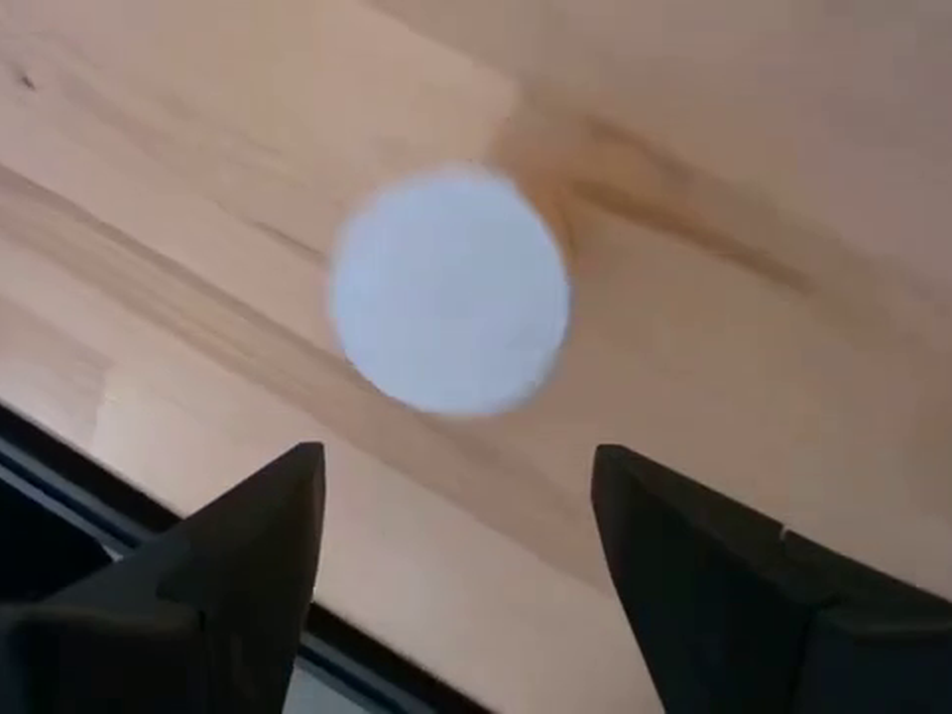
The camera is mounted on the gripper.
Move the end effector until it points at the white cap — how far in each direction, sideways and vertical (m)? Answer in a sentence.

I'd say 0.003 m to the left and 0.027 m up.

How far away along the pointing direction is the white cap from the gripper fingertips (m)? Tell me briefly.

Still 0.017 m.

